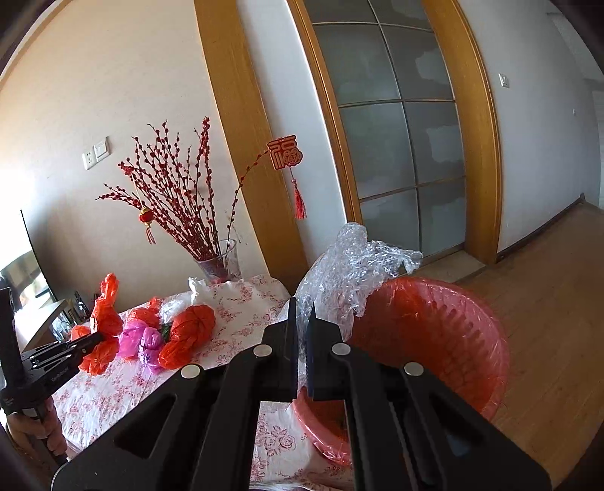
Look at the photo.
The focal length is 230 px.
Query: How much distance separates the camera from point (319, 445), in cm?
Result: around 16.4 cm
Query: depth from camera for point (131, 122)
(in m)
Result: around 0.639 m
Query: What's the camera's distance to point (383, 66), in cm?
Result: around 92.0 cm
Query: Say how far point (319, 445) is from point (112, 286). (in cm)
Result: around 30.6 cm
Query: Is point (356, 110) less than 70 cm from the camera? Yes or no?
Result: no
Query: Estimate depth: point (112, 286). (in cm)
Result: around 22.7 cm
